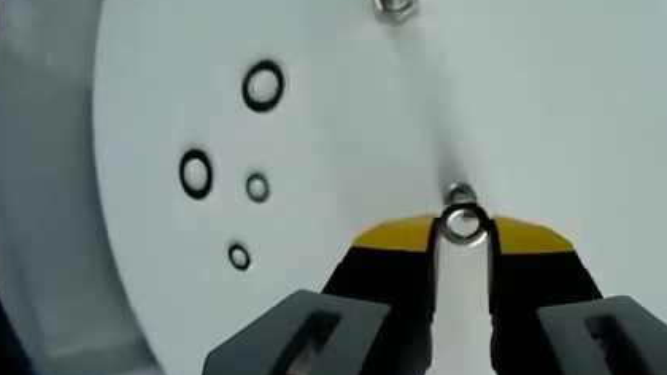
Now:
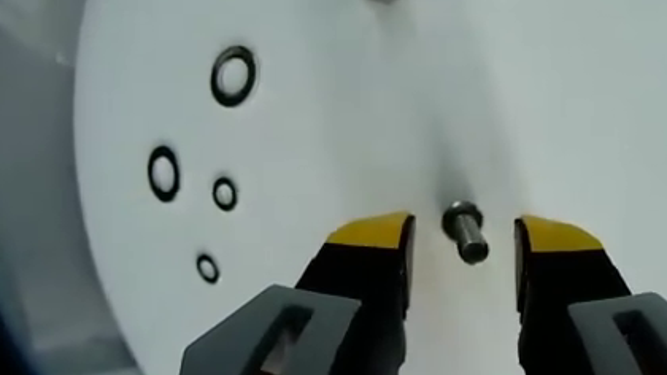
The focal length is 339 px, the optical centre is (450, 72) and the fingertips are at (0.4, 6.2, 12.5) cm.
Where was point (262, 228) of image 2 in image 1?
[294, 217]
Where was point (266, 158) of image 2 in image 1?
[295, 158]
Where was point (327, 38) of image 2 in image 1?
[346, 54]
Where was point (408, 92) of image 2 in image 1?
[417, 101]
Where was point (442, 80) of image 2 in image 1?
[444, 90]
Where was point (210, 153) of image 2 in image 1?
[242, 153]
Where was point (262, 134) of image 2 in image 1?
[292, 137]
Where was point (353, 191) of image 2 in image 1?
[374, 189]
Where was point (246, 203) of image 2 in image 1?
[278, 196]
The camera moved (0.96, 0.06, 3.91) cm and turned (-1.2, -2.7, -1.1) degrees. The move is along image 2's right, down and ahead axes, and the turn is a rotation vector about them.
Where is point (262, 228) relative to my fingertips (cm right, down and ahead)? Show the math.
Match in image 1: (294, 217)
Lens distortion: too large to triangulate
Estimated depth ≈ 14.1 cm
Right of the camera ≈ -9.6 cm
Down from the camera ≈ 8.0 cm
Offset = (right, down, depth) - fingertips = (-9.6, 8.0, 14.1) - (0.4, 6.2, 12.5) = (-10.0, 1.8, 1.6) cm
Is that point where the fingertips would close? no
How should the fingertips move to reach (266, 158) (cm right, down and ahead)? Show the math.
Match in image 1: (295, 158)
Lens distortion: too large to triangulate
Estimated depth ≈ 15.1 cm
Right of the camera ≈ -9.4 cm
Down from the camera ≈ 4.4 cm
Offset = (right, down, depth) - fingertips = (-9.4, 4.4, 15.1) - (0.4, 6.2, 12.5) = (-9.8, -1.8, 2.6) cm
Is that point where the fingertips would close? no
